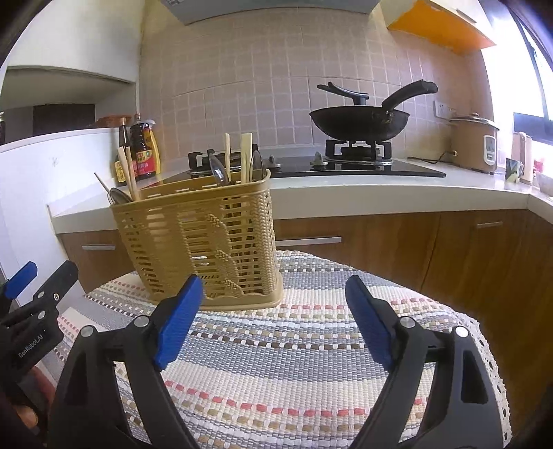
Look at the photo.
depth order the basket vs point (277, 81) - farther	Point (277, 81).
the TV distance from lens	Can't see any TV.
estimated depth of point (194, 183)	249 millimetres.
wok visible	True.
